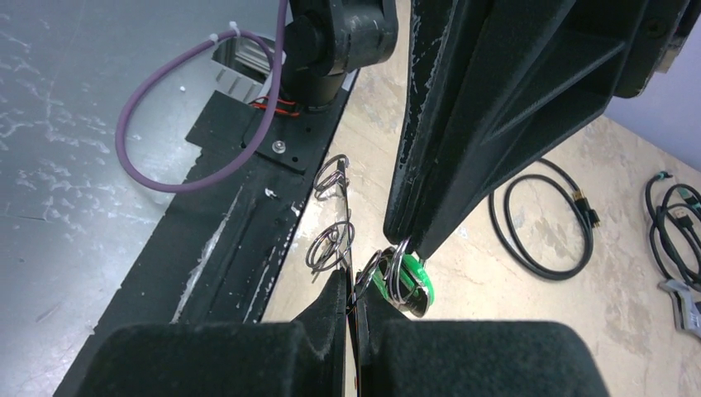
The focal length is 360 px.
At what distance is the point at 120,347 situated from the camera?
0.033 meters

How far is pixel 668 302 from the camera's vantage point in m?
0.507

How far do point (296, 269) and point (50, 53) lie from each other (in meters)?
0.294

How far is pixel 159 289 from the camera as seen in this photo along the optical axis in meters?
0.285

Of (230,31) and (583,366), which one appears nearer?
(583,366)

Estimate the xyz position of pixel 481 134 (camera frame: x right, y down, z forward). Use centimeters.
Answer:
(3.0, -1.7, 8.7)

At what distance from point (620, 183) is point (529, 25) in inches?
24.59

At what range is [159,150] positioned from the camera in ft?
1.062

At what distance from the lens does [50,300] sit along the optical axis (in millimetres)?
257

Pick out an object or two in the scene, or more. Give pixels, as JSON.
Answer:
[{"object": "keyring", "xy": [331, 245]}, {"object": "green-tagged key", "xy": [410, 282]}]

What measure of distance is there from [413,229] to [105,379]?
0.272 ft

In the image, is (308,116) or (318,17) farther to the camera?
(308,116)

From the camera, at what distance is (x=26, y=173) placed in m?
0.280

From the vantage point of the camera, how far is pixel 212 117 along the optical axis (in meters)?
0.352

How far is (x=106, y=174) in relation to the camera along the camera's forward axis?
30.1cm

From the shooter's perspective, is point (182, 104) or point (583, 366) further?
point (182, 104)

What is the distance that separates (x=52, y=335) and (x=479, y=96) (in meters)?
0.319

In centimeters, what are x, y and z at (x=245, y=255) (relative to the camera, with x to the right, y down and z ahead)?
(-10.0, 4.7, 32.1)
